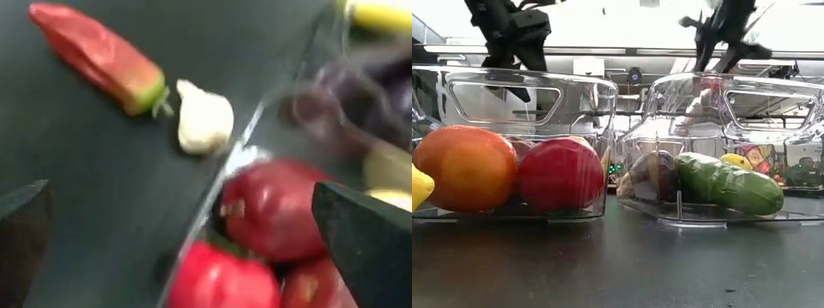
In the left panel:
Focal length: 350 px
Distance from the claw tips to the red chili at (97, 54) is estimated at 19.0 cm.
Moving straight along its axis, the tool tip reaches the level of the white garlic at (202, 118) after 15.6 cm.
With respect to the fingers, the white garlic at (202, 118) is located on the right.
